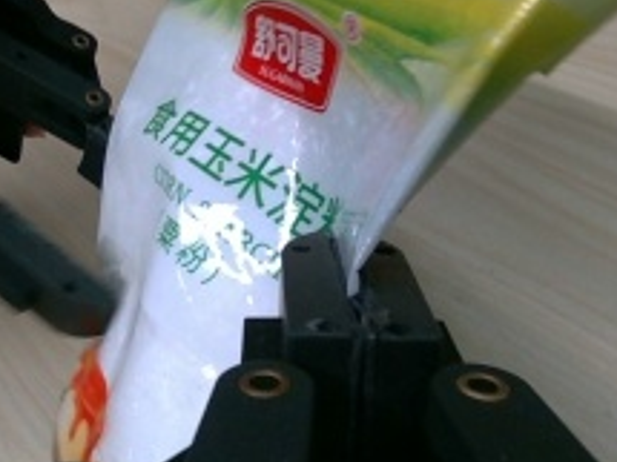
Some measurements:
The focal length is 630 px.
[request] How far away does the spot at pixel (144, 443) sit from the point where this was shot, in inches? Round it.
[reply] Roughly 5 in.
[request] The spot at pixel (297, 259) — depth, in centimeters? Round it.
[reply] Roughly 9 cm.
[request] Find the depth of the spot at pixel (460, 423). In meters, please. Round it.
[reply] Roughly 0.06 m.
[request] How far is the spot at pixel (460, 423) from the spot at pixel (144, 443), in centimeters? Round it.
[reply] Roughly 8 cm.
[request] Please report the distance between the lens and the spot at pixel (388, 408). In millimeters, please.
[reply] Roughly 76 mm.
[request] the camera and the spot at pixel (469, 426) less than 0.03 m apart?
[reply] No.
